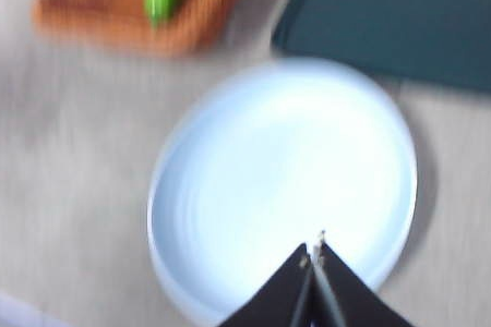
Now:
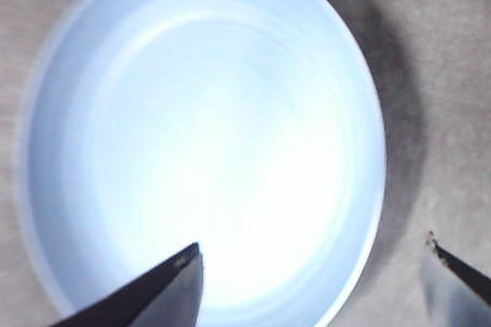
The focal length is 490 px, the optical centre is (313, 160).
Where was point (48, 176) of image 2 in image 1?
[164, 204]
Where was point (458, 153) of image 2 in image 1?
[460, 186]
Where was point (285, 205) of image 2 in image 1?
[342, 222]
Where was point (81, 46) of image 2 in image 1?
[210, 118]
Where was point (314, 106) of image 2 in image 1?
[365, 159]
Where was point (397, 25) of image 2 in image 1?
[420, 114]
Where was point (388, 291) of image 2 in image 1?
[414, 277]
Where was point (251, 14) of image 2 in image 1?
[326, 106]
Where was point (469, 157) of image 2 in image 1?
[467, 189]
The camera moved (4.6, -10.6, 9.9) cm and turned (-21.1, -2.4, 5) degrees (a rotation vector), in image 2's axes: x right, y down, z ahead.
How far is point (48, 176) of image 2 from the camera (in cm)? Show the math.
Same point in image 1: (164, 204)
Lens distortion: small
With the camera's turn undone = (164, 204) rotated by (21.1, 2.4, -5) degrees = (179, 33)
Shift in y = 33 - 176 = -143 px
Pixels from centre = 33 - 160 = -127 px
Depth = (focal length * move down - pixels from centre * move ahead) / shift = (490 * (-10.6) - (-127) * 9.9) / (-143) = (-5194 - (-1257.3)) / (-143) = -3936.7 / (-143) = 27.5 cm
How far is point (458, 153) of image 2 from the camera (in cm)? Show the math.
Same point in image 1: (460, 186)
Lens distortion: small
With the camera's turn undone = (460, 186) rotated by (21.1, 2.4, -5) degrees = (485, -16)
Shift in y = -16 - 153 = -169 px
Pixels from centre = -16 - 160 = -176 px
Depth = (focal length * move down - pixels from centre * move ahead) / shift = (490 * (-10.6) - (-176) * 9.9) / (-169) = (-5194 - (-1742.4)) / (-169) = -3451.6 / (-169) = 20.4 cm
